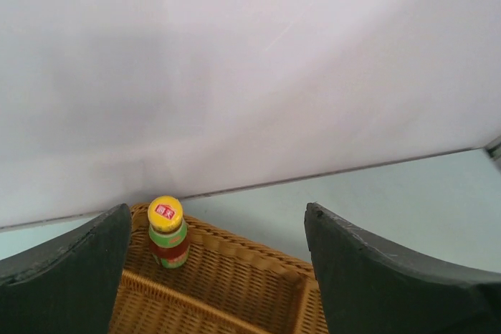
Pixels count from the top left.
> In this wrist-cam shot, is the slim sauce bottle right of the fingers?
(A) Yes (B) No
B
> The wicker tray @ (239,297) is on the left or the right of the end effector?
(A) right (B) left
A
> What advance is still needed to bring the fingertips level with the slim sauce bottle?
(A) 72 millimetres (B) 145 millimetres
A
